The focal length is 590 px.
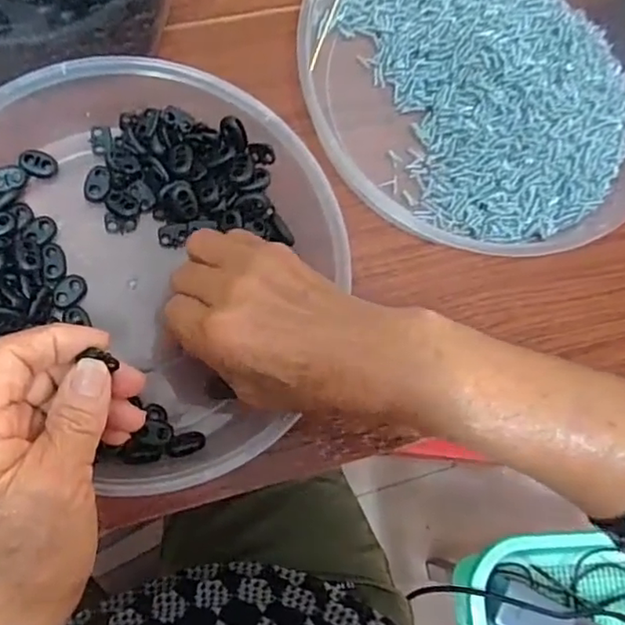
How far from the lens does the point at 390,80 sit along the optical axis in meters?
0.414

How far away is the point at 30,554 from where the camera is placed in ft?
0.645

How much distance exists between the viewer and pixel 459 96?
16.08 inches

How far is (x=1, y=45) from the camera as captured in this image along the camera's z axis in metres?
0.288

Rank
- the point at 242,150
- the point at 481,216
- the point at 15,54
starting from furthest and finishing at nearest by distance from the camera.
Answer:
1. the point at 481,216
2. the point at 242,150
3. the point at 15,54

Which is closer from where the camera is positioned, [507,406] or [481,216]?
[507,406]

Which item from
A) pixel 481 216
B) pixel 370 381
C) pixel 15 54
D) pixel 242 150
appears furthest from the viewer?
pixel 481 216

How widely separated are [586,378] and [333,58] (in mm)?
255

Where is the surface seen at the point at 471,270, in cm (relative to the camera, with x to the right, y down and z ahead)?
(9.3, -2.4, 39.5)

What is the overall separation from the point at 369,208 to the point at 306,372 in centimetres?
16.1

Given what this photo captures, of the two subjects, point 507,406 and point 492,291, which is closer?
point 507,406

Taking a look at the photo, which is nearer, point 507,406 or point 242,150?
point 507,406

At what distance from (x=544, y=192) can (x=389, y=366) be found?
0.202 m

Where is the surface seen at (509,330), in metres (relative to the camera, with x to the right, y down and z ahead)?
(0.115, 0.014, 0.395)

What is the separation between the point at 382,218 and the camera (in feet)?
1.277

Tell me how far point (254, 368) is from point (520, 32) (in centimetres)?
29.2

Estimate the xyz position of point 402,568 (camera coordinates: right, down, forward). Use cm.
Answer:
(12.8, 38.6, 89.8)

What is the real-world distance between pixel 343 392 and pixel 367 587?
241mm

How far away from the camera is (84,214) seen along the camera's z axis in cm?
33.6

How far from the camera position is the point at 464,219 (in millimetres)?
398

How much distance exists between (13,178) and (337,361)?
0.213 metres

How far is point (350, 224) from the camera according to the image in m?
0.382

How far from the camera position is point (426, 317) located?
275 mm
